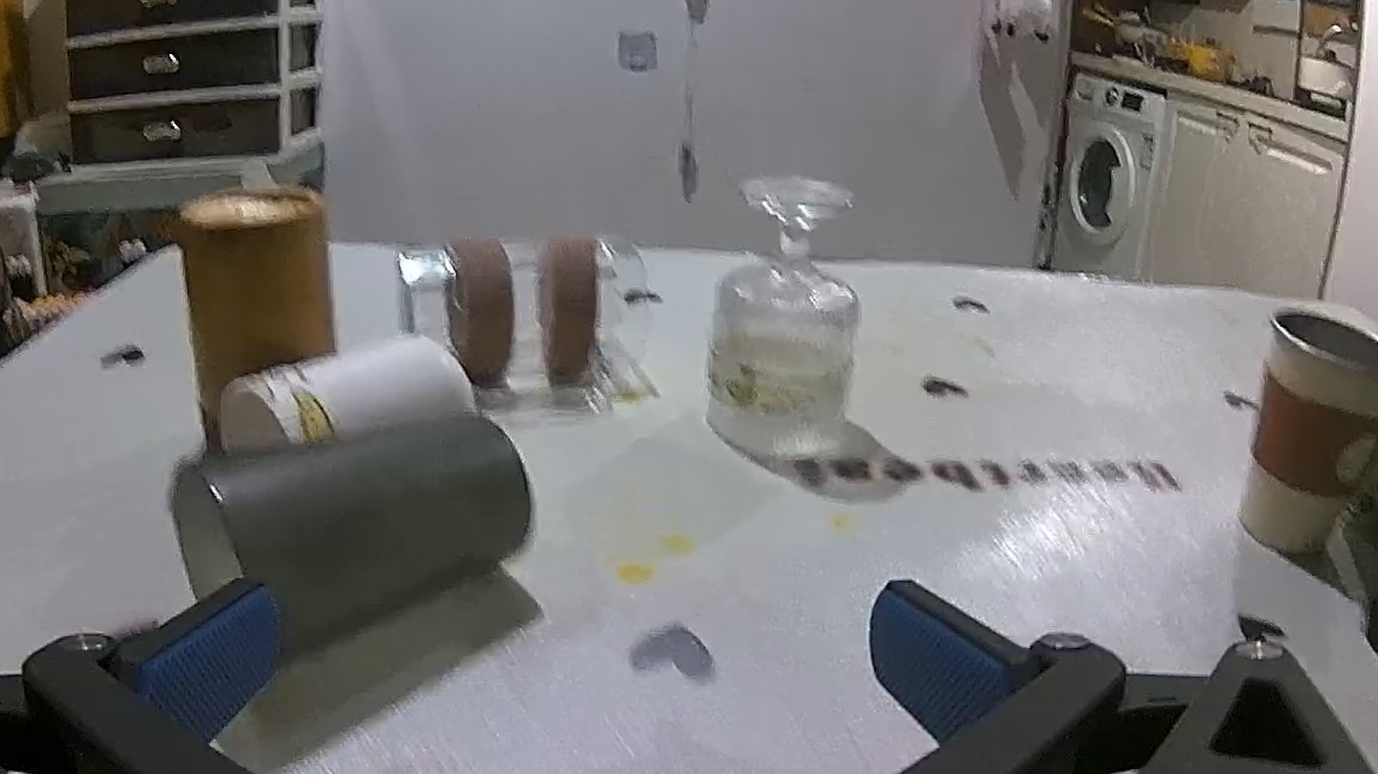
Would the paper coffee cup at (398, 382) get closer to the centre if the camera's view shifted left?
Yes
If each object's y is its pixel distance from the top edge of the image, which is farther from zero, the paper coffee cup at (398, 382) or the brown cylinder at (251, 246)?
The paper coffee cup
